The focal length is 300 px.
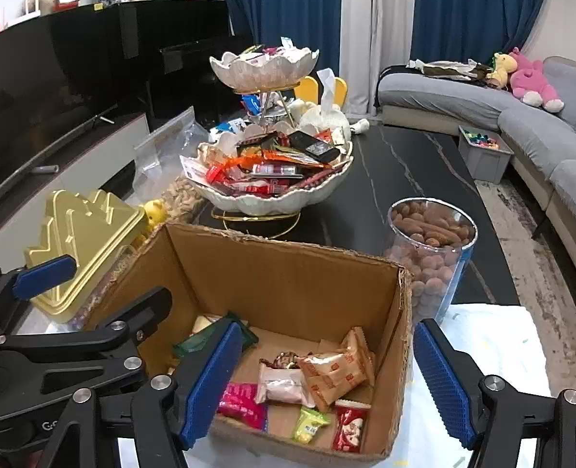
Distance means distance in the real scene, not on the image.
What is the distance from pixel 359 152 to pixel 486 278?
1.517 ft

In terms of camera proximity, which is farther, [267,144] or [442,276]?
[267,144]

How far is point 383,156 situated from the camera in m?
0.705

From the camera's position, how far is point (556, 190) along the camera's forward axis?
2.464ft

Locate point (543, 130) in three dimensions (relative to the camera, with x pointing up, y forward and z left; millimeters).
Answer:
(495, 929, -1148)

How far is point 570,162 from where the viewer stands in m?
0.691

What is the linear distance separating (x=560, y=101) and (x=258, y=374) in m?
2.235

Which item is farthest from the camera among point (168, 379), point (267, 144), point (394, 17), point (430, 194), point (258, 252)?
point (394, 17)

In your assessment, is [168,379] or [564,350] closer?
[168,379]

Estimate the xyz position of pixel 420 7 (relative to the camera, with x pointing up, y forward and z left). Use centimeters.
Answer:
(180.6, 166.7, -96.3)

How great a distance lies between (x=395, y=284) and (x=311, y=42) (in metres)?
2.422

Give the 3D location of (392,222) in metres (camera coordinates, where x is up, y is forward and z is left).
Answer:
(0.012, 0.291, -0.107)

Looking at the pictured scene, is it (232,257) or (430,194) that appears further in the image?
(430,194)

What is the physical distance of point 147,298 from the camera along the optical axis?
137 mm

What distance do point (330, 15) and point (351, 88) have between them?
25.89 inches

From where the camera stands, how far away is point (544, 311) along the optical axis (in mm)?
695

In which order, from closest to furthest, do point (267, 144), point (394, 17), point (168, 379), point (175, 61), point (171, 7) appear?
point (168, 379) → point (267, 144) → point (175, 61) → point (171, 7) → point (394, 17)

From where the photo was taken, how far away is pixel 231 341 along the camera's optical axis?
112 mm

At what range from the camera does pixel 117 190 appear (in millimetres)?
1386

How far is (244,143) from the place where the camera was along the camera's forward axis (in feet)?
1.772

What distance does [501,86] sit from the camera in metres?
1.549

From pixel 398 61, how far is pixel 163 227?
8.030ft

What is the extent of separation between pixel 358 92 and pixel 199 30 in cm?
141.6
